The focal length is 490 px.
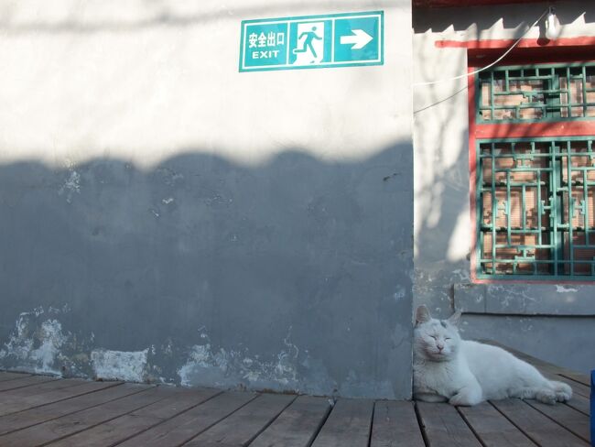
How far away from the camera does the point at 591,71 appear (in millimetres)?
4562

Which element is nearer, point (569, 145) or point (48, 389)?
point (48, 389)

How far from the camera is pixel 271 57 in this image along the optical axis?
8.97 ft

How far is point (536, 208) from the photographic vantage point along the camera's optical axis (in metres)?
4.45

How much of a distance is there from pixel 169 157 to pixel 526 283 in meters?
3.23

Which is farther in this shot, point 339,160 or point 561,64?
point 561,64

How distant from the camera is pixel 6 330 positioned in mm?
2844

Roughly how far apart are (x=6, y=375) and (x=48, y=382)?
1.06ft

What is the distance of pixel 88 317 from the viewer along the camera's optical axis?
2.75 meters

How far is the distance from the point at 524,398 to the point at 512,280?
199 cm

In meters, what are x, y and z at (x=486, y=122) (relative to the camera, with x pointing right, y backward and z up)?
(1.77, -4.57, 0.95)

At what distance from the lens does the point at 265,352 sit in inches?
100

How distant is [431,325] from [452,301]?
78.1 inches

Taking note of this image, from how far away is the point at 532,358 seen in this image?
383 centimetres

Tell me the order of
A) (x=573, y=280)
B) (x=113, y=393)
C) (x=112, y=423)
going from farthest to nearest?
(x=573, y=280) > (x=113, y=393) > (x=112, y=423)

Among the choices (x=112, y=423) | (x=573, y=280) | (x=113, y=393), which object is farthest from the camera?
(x=573, y=280)

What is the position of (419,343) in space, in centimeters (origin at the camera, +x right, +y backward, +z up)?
(62, -248, -61)

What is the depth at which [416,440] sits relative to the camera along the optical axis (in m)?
1.78

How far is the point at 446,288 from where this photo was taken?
440cm

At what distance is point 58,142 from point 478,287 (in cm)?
348

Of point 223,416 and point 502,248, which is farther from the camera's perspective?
point 502,248

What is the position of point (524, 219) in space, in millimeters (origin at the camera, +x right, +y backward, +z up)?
(2070, -4430, 37)

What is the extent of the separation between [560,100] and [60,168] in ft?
14.0
